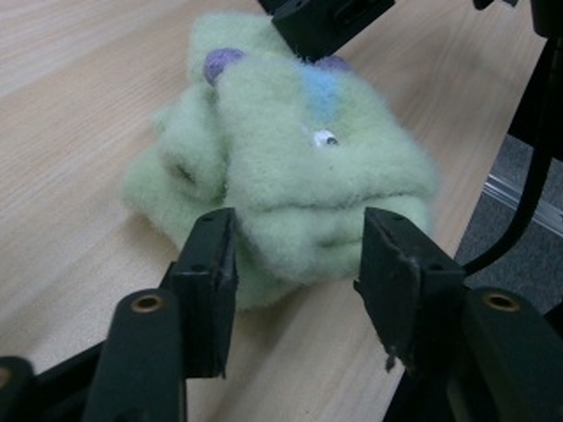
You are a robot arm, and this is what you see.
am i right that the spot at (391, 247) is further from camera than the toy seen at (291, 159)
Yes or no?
No

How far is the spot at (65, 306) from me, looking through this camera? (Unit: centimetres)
11.8 cm or so.

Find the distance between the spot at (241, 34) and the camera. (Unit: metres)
0.145 m.

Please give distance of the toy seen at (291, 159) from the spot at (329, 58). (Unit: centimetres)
Approximately 5.9 cm.

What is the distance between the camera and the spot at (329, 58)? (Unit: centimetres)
That's 14.5 cm.

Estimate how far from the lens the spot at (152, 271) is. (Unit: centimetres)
Roughly 13.0 cm.

